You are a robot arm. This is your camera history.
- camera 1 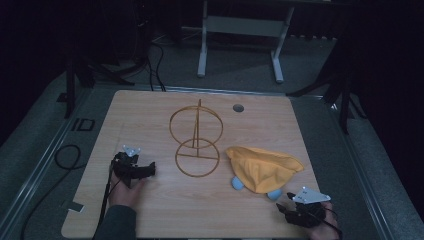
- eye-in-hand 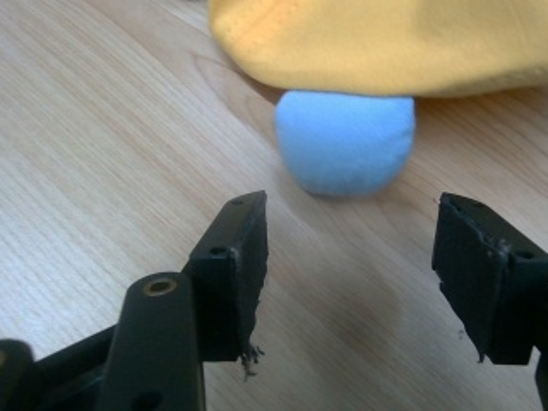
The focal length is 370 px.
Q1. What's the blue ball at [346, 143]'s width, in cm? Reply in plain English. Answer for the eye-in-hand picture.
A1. Around 4.2 centimeters, I'd say.

